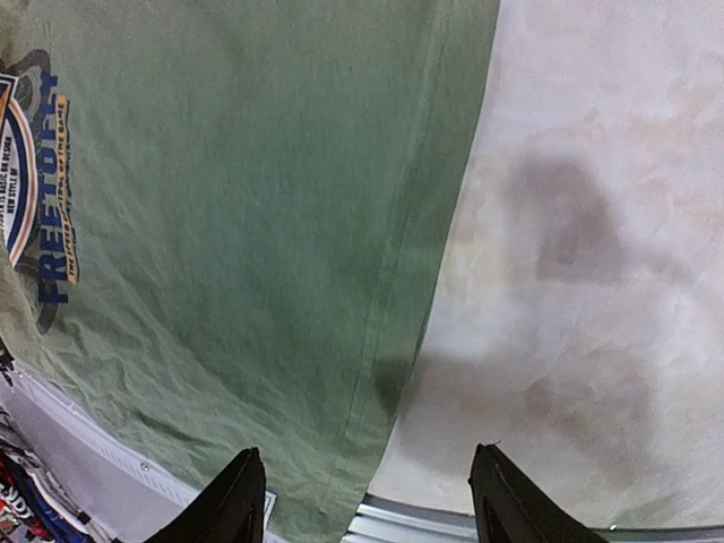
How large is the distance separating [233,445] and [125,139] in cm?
20.4

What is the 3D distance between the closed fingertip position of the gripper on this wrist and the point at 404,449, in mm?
105

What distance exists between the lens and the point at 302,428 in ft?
0.671

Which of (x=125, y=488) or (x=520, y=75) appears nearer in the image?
(x=520, y=75)

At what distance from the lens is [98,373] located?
0.265m

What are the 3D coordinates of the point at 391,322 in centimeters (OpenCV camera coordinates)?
(1.2, 2.2, 16.3)

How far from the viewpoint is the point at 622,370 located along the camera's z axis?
13.7 centimetres

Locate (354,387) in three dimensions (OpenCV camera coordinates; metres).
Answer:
(-0.004, 0.057, 0.182)

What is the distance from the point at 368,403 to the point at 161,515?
37.0 cm

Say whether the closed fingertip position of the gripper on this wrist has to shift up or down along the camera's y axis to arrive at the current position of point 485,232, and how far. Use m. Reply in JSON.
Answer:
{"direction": "up", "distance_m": 0.067}

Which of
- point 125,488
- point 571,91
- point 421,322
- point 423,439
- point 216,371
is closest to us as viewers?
point 571,91

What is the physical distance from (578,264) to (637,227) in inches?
1.08

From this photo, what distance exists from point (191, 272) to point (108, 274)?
8.3 cm

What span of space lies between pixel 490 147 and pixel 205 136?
0.405ft

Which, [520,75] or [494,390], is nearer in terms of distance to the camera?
[520,75]

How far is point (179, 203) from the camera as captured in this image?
178 mm

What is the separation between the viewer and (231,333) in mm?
196

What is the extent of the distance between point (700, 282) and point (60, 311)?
39.8cm

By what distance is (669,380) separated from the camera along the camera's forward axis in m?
0.131

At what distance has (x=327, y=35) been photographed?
0.424 feet

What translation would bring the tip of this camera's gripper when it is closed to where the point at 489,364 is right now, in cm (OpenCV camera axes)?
(5.2, -1.2, 6.3)

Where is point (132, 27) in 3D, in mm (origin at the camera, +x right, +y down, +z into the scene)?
(-123, -129, 152)

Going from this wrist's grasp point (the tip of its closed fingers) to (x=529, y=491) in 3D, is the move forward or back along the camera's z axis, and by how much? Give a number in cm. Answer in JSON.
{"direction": "back", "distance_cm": 2.7}

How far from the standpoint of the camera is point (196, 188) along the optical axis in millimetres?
172

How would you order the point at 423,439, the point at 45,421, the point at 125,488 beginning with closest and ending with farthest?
the point at 423,439 → the point at 125,488 → the point at 45,421

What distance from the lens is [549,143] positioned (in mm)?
120
